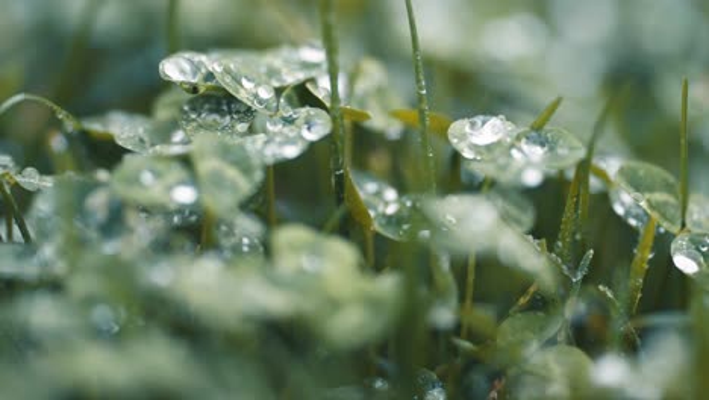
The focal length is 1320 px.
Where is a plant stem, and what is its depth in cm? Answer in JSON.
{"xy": [684, 155], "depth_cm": 12.4}
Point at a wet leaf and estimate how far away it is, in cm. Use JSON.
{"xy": [484, 234], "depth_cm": 11.5}
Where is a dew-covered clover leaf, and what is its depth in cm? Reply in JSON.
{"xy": [246, 71], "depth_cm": 13.4}
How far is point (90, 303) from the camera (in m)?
0.104
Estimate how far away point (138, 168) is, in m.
0.113
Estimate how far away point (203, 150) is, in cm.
11.5
